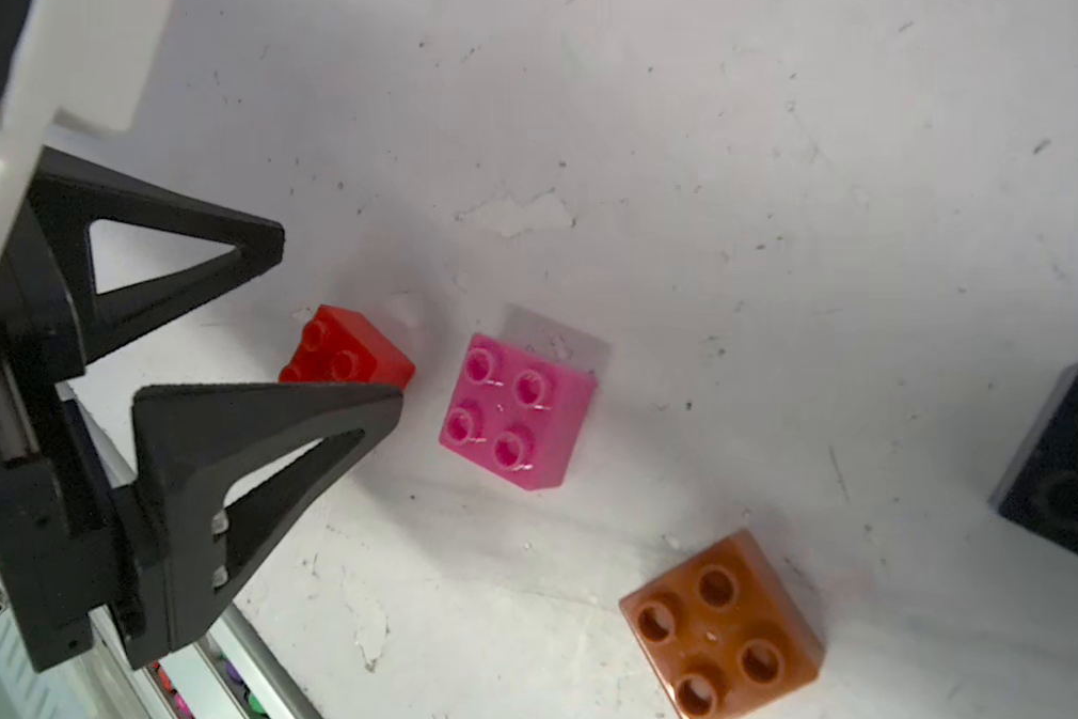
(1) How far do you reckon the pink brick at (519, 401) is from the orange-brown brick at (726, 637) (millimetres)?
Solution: 70 mm
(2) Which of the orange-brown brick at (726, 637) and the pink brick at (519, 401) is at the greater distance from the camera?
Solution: the pink brick
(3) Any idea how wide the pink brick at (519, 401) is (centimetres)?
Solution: 3.5 cm
